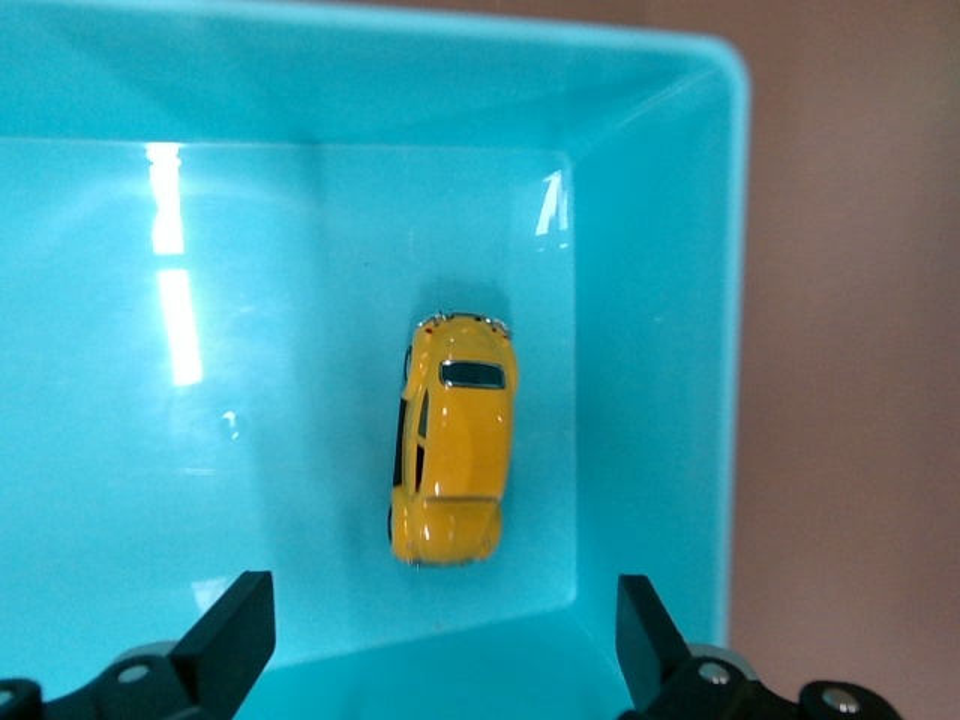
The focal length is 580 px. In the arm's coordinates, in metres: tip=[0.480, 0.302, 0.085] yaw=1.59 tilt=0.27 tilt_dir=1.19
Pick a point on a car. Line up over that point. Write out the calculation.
Car: at (450, 458)
Spot straight below the gripper: (416, 494)
Gap right in the image ≈ 0.013 m
Gap up in the image ≈ 0.015 m
Image right, in the arm's axes = (cos(yaw), sin(yaw)) = (cos(1.59), sin(1.59)) = (-0.019, 1.000)
Image up, in the arm's axes = (-sin(yaw), cos(yaw)) = (-1.000, -0.019)
Move = gap right × image right + gap up × image up = 0.013 × (-0.019, 1.000) + 0.015 × (-1.000, -0.019) = (-0.015, 0.013) m
New position = tip + move = (0.480, 0.302) + (-0.015, 0.013) = (0.465, 0.315) m
Distance to move = √((-0.015)² + 0.013²) = 0.01985 m
Lined up before moving (within 0.02 m)? 0.01985 < 0.02, so yes
